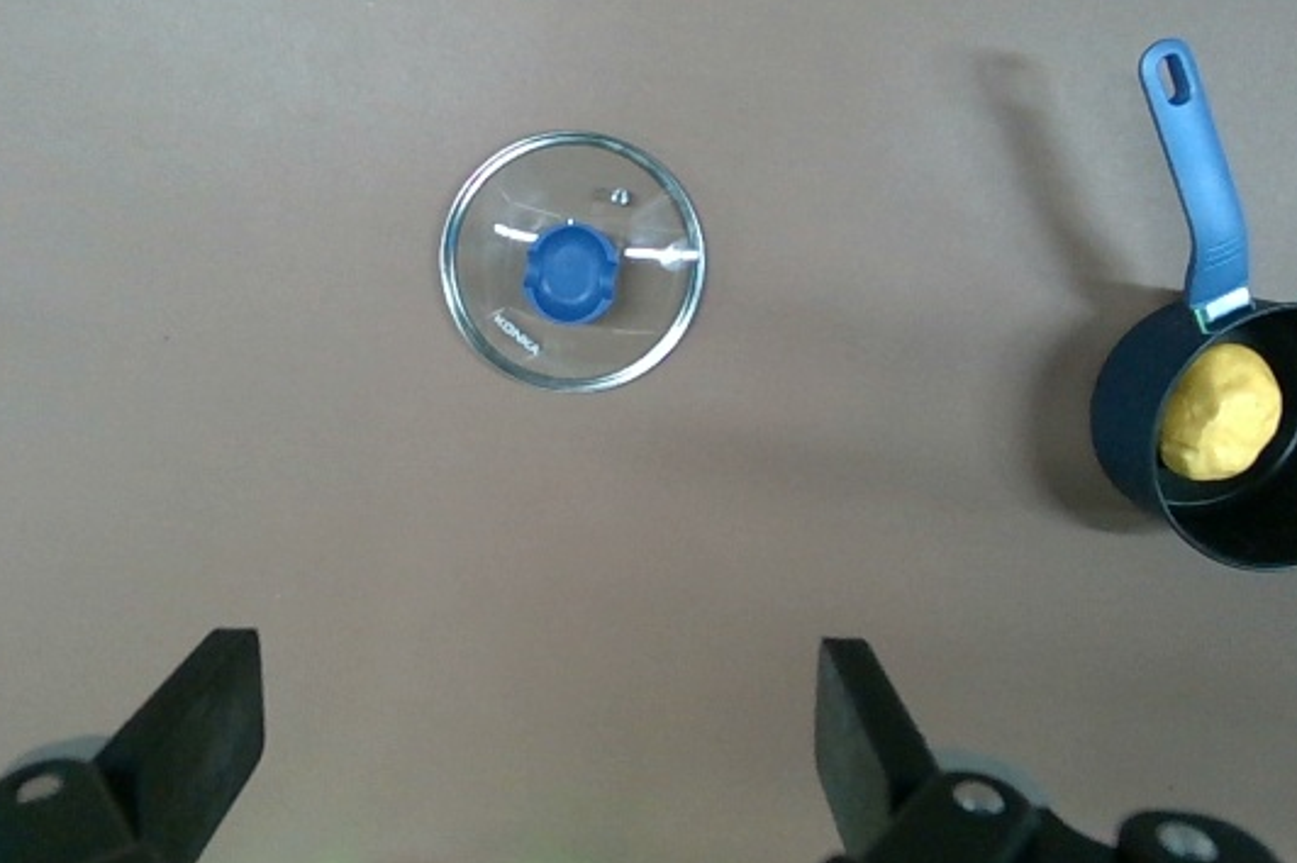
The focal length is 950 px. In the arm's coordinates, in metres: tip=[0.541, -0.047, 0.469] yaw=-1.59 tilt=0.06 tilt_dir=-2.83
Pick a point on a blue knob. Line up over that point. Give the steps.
Blue knob: at (574, 262)
Going straight down, the gripper lands at: (571, 325)
Error right in the image ≈ 0.004 m
Error up in the image ≈ 0.046 m
Image right, in the arm's axes = (cos(yaw), sin(yaw)) = (cos(-1.59), sin(-1.59)) = (-0.019, -1.000)
Image up, in the arm's axes = (-sin(yaw), cos(yaw)) = (1.000, -0.019)
Move = error right · image right + error up · image up = 0.004 · (-0.019, -1.000) + 0.046 · (1.000, -0.019) = (0.046, -0.005) m
Goal = tip + move = (0.541, -0.047) + (0.046, -0.005) = (0.587, -0.052) m
Distance to move = √(0.046² + (-0.005)²) = 0.046 m
Already lined up (within 0.02 m)? 0.046 ≥ 0.02, so no
